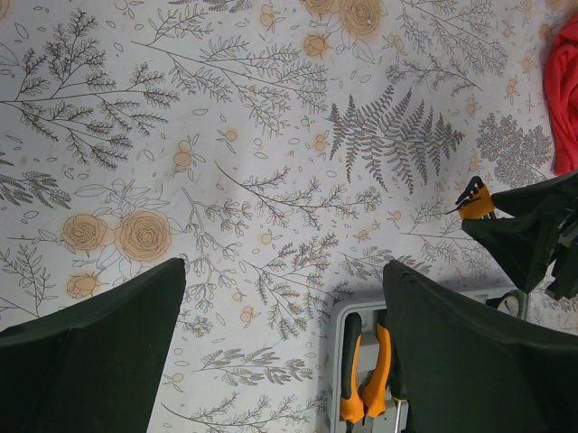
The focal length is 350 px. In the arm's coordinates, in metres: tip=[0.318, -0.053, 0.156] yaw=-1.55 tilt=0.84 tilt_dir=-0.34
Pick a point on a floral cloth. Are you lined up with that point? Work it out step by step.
Floral cloth: at (290, 146)
Going straight down, the gripper lands at: (219, 226)
Error right in the picture ≈ 0.061 m
Error up in the picture ≈ 0.066 m
Picture right, in the arm's axes = (cos(yaw), sin(yaw)) = (cos(-1.55), sin(-1.55)) = (0.021, -1.000)
Picture up, in the arm's axes = (-sin(yaw), cos(yaw)) = (1.000, 0.021)
Move = error right × picture right + error up × picture up = 0.061 × (0.021, -1.000) + 0.066 × (1.000, 0.021) = (0.067, -0.060) m
New position = tip + move = (0.318, -0.053) + (0.067, -0.060) = (0.385, -0.113) m
Distance to move = √(0.067² + (-0.060)²) = 0.090 m
Lined up (within 0.02 m)? 0.090 ≥ 0.02, so no
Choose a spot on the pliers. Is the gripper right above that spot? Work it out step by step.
Pliers: at (358, 410)
Going straight down, the gripper lands at: (219, 226)
Error right in the picture ≈ 0.120 m
Error up in the picture ≈ -0.176 m
Picture right, in the arm's axes = (cos(yaw), sin(yaw)) = (cos(-1.55), sin(-1.55)) = (0.021, -1.000)
Picture up, in the arm's axes = (-sin(yaw), cos(yaw)) = (1.000, 0.021)
Move = error right × picture right + error up × picture up = 0.120 × (0.021, -1.000) + (-0.176) × (1.000, 0.021) = (-0.173, -0.124) m
New position = tip + move = (0.318, -0.053) + (-0.173, -0.124) = (0.145, -0.177) m
Distance to move = √((-0.173)² + (-0.124)²) = 0.213 m
Lined up (within 0.02 m)? 0.213 ≥ 0.02, so no
